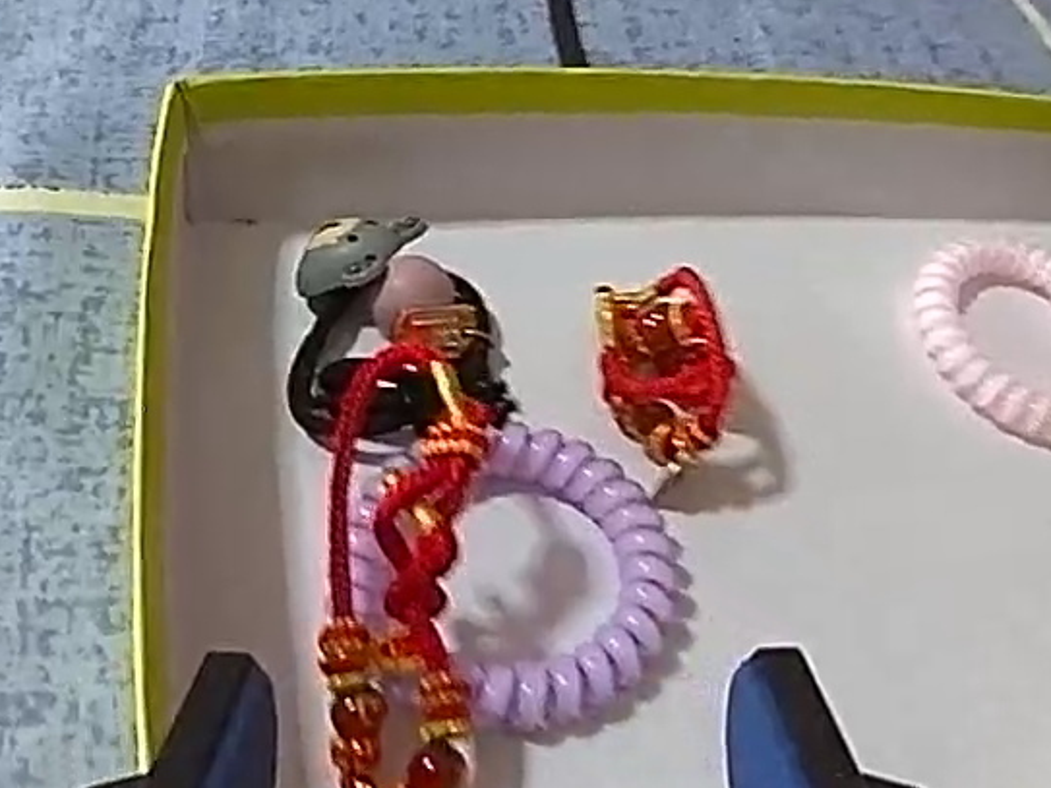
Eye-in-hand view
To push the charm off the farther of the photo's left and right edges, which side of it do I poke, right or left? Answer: left
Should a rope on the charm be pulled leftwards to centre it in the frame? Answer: no
